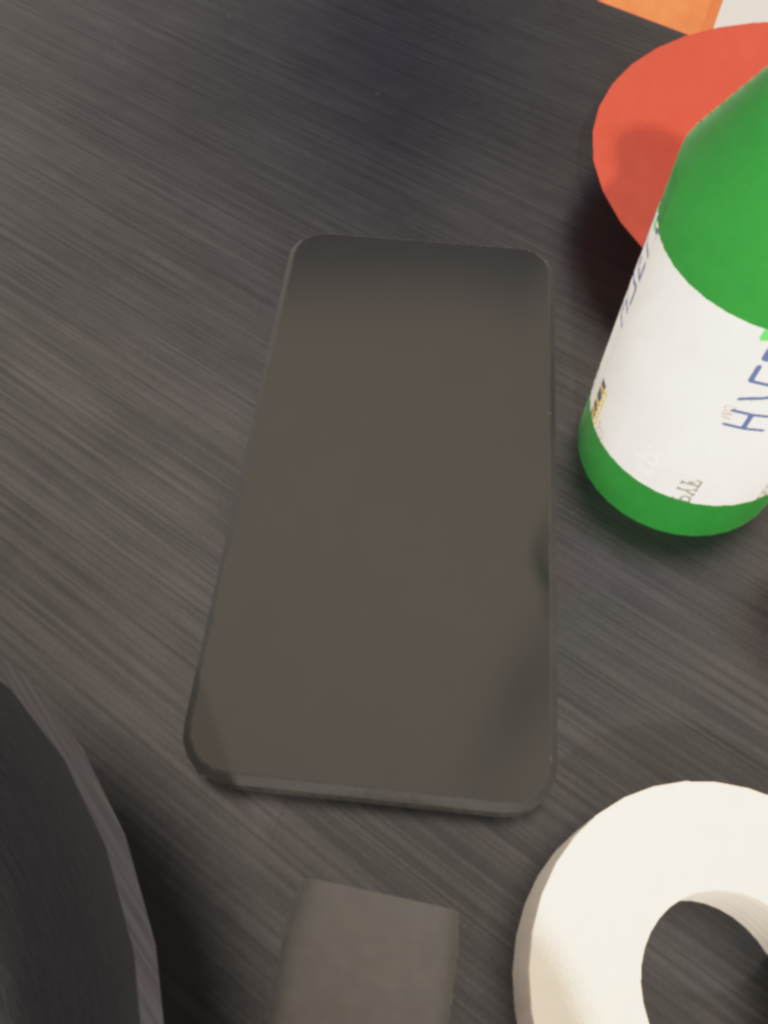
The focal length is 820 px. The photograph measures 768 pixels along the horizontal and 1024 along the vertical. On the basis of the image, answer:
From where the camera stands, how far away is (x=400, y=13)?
12.54 inches

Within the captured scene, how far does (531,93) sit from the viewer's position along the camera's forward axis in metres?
0.293

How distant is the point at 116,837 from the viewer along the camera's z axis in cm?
12.1

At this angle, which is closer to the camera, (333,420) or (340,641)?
(340,641)

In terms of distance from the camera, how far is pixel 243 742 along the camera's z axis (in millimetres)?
168

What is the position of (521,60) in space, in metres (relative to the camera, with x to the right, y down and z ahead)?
(0.051, -0.168, 0.304)

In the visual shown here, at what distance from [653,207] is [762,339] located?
118 mm

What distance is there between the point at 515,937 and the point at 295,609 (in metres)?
0.079

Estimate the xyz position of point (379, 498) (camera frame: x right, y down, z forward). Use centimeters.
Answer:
(-0.1, -0.3, 19.7)

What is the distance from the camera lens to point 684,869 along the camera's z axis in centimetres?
14.6

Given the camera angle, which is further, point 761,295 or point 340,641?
point 340,641

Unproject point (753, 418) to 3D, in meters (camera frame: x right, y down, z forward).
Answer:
(0.073, -0.018, 0.162)

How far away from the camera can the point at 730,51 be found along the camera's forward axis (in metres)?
0.279

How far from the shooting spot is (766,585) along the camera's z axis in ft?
0.644

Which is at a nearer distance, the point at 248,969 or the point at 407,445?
the point at 248,969

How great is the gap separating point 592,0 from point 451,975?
1.130ft

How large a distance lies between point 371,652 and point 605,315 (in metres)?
0.127

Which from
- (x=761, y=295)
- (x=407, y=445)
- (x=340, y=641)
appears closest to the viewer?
(x=761, y=295)

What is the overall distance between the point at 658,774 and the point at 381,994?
7.2 cm

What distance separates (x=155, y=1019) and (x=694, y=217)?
0.488 feet

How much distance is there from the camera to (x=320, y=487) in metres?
0.199

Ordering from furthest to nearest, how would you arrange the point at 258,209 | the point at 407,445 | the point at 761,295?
the point at 258,209 > the point at 407,445 > the point at 761,295

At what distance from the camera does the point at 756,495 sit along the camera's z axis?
0.188 metres
